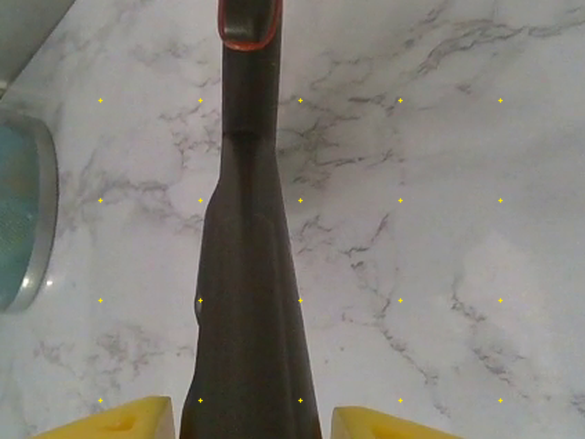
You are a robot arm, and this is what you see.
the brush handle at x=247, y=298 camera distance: 0.099m.
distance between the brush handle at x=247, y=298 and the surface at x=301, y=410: 0.023m.
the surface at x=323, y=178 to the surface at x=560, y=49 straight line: 0.114m.
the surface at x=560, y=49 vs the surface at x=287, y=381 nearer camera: The surface at x=287, y=381.
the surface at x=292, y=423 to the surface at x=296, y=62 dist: 0.236m.
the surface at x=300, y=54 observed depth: 0.286m.
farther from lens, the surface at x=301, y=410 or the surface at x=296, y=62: The surface at x=296, y=62.
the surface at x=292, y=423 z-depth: 0.080m.
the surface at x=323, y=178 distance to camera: 0.267m.
